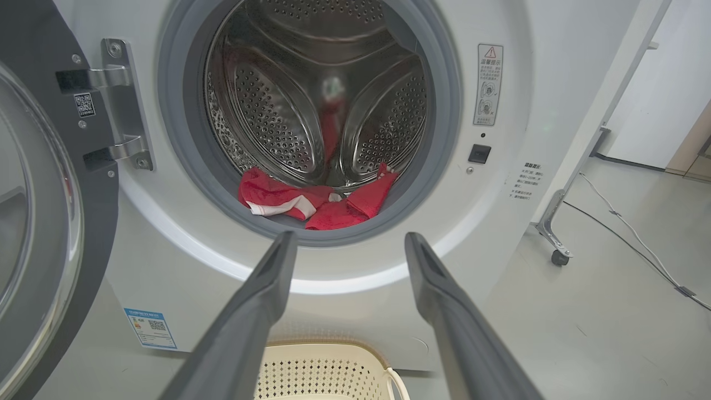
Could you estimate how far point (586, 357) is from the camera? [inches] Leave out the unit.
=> 26.9
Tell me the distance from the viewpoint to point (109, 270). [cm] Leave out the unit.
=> 39.2
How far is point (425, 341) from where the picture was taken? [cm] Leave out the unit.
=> 48.3
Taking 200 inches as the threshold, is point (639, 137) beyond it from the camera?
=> no
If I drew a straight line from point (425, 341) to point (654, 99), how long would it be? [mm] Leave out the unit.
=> 3509
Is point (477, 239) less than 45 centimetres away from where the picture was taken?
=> yes
